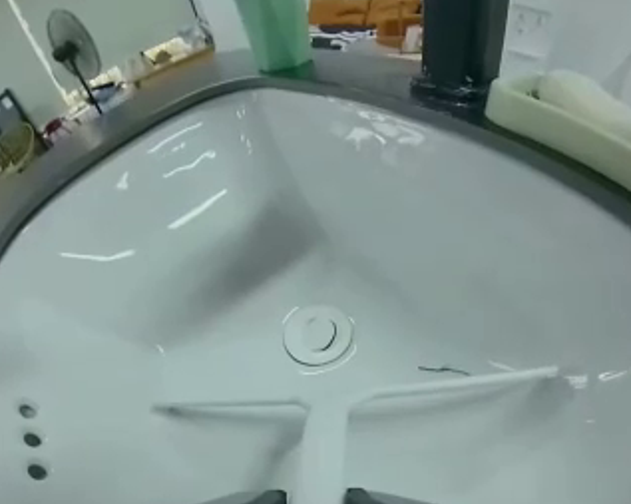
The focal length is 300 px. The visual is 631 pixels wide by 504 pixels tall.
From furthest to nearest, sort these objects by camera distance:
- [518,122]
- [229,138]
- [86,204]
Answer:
[229,138] > [86,204] > [518,122]

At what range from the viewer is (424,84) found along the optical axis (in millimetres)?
193

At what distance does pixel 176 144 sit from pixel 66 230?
0.445 ft

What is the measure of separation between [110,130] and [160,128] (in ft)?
0.260

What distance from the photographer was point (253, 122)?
0.315 meters

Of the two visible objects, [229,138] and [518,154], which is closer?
[518,154]

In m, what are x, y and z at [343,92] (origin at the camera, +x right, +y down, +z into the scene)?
(0.020, -0.120, 0.229)

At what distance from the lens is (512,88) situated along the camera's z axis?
0.480ft

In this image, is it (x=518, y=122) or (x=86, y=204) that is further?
(x=86, y=204)

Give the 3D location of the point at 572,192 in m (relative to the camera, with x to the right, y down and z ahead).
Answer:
(0.127, -0.038, 0.131)

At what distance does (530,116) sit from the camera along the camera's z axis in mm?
137

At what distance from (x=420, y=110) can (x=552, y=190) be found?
0.089 metres

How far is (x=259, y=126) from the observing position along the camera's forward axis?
1.032 feet

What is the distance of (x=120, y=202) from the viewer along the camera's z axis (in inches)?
11.25

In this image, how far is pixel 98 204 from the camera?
0.273m

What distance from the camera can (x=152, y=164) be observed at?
29.5cm

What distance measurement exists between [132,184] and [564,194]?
34.5 centimetres
